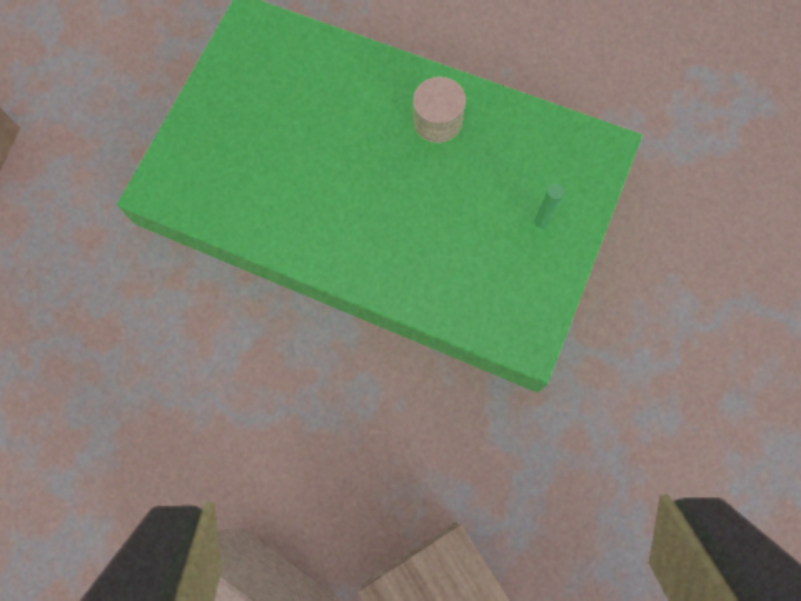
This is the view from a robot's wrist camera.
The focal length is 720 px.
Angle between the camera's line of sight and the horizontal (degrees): 74
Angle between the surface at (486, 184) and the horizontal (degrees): 0
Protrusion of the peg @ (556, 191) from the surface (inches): 1
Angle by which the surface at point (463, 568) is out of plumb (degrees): 90
